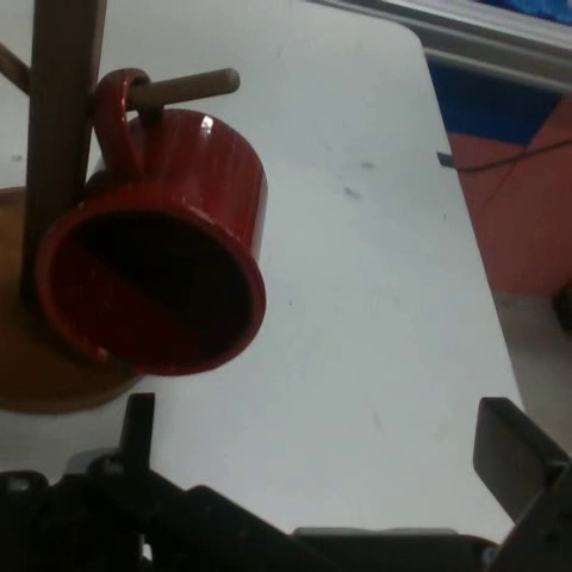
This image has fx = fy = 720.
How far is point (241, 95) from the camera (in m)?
0.59
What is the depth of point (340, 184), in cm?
54.0
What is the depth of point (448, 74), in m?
1.01
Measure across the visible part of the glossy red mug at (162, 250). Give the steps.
Physical span ≈ 12.1 cm
Endpoints: (124, 361), (210, 117)
Span in pixels = √((210 - 124)² + (361 - 117)²) = 259 px
